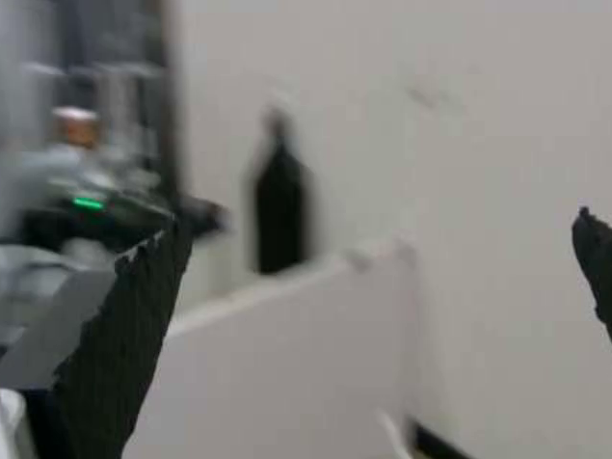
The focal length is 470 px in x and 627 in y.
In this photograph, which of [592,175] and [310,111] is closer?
[592,175]

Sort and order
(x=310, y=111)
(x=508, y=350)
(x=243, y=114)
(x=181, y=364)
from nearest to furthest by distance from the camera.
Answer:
1. (x=181, y=364)
2. (x=508, y=350)
3. (x=310, y=111)
4. (x=243, y=114)

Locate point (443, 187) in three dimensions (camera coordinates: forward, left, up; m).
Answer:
(1.009, -0.301, 0.069)

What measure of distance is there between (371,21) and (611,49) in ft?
1.779

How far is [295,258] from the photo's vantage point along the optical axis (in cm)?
140.8

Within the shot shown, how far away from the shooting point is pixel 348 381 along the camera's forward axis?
988 millimetres

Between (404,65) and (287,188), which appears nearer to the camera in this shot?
(404,65)

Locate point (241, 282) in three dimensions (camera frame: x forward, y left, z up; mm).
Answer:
(1794, 239, -147)

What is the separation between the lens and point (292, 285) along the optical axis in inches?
34.10

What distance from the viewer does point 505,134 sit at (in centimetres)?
87.5

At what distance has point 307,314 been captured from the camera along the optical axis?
898 mm

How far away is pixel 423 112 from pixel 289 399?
1.770 ft

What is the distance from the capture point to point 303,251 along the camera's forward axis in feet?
4.588

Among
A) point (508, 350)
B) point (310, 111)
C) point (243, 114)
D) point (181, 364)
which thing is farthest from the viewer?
point (243, 114)

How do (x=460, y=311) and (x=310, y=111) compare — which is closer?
(x=460, y=311)

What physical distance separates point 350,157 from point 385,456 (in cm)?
56.5

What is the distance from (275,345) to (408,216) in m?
0.426

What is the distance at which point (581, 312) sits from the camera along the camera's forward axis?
2.634 feet

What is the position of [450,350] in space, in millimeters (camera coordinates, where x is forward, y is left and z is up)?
(1058, -332, -208)

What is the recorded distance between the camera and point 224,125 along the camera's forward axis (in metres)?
1.763

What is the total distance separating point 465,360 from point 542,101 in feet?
1.476

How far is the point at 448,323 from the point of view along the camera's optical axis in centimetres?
105.0

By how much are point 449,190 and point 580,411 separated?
1.345ft
